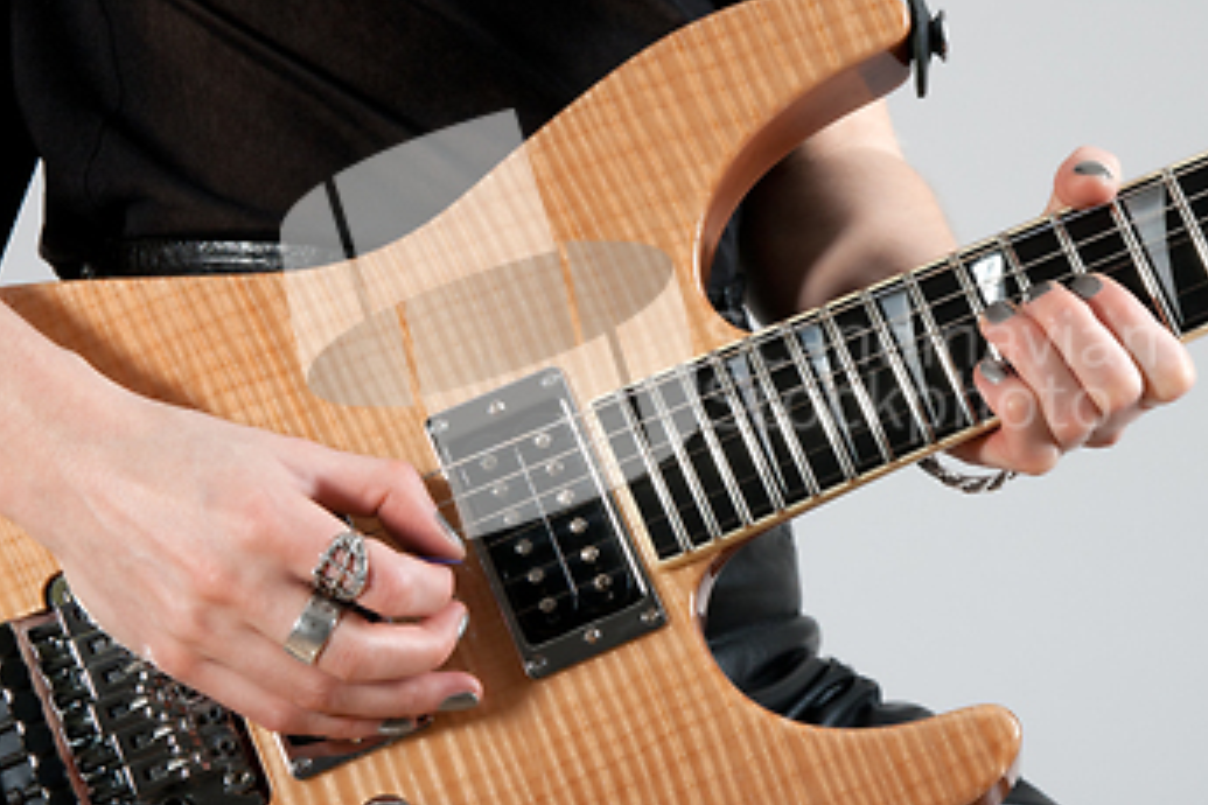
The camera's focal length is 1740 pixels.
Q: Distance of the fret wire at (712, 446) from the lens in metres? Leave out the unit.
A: 0.523
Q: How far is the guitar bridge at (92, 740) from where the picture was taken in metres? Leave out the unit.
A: 0.499
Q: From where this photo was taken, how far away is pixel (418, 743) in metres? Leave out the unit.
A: 0.497
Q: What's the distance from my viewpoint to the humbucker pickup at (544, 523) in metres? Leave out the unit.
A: 0.516
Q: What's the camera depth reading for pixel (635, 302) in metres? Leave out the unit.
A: 0.528
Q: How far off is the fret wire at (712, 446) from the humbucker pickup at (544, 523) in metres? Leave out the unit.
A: 0.055
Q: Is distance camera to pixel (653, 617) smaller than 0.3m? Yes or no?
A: No.
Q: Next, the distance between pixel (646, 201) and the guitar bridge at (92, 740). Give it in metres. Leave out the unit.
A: 0.224
